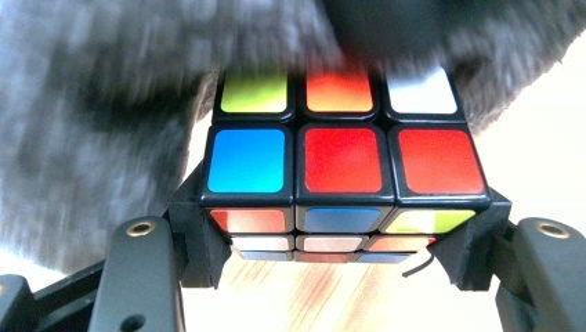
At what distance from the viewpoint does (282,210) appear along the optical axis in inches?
2.65

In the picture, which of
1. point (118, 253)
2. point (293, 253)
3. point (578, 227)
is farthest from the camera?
point (578, 227)

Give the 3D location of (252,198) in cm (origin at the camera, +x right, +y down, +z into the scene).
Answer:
(-0.9, 0.7, 6.6)

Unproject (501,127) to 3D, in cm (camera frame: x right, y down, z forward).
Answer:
(13.3, -2.4, 19.1)

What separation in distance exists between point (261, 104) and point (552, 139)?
0.643ft

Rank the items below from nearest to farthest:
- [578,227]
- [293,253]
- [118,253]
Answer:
[118,253] < [293,253] < [578,227]

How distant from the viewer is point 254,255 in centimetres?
10.4

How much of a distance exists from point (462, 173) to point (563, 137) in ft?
0.557

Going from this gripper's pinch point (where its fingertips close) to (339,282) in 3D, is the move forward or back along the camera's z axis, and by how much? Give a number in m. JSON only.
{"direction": "forward", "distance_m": 0.035}

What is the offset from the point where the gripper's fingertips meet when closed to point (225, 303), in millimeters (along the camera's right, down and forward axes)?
(-43, 61, 36)

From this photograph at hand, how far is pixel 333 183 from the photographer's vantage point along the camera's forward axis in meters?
0.066

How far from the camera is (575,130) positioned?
182 millimetres

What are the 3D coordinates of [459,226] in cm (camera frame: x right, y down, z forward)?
(4.2, 1.5, 7.5)

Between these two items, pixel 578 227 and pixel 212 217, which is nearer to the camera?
pixel 212 217

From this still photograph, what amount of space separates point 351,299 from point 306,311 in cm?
2.3

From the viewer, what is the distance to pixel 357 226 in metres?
0.076

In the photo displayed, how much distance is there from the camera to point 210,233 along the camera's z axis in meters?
0.077

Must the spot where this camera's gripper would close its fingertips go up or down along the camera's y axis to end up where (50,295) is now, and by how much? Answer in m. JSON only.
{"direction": "down", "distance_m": 0.019}

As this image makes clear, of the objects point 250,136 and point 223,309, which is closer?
point 250,136

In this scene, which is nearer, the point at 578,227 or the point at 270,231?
the point at 270,231

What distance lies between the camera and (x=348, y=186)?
6.6cm

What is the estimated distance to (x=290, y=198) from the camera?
2.58 inches

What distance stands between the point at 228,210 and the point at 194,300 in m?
0.110

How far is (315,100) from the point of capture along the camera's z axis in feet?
0.247

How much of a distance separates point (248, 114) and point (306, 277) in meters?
0.106

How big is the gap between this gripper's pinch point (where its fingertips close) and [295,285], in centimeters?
6.5

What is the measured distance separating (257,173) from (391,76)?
4.3 centimetres
